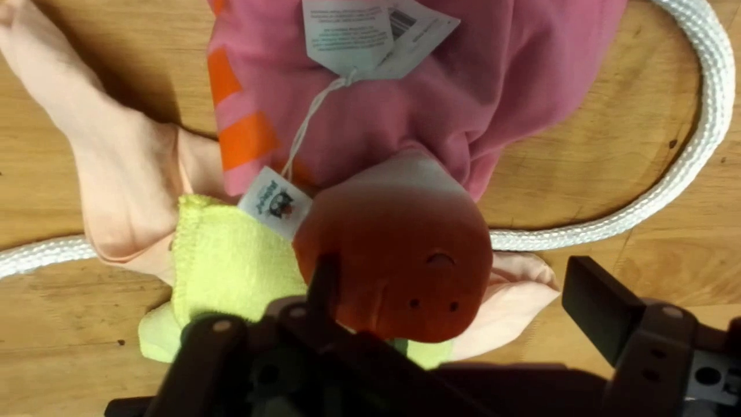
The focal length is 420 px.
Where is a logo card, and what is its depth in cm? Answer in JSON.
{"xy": [275, 202], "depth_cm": 15.8}
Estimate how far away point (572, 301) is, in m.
0.154
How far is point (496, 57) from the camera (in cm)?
17.4
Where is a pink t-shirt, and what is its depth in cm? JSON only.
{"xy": [533, 70], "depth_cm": 18.7}
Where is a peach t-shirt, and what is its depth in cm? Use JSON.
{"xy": [124, 174], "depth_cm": 19.8}
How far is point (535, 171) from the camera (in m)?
0.258
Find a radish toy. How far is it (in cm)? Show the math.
Position in the image: (399, 237)
Endpoints: (357, 175), (438, 341)
Apparent size = √((438 - 357)² + (341 - 175)²) = 185 px
Physical size ≈ 6.7 cm
Depth = focal length · physical size / apparent size = 420 · 6.7 / 185 = 15.2 cm
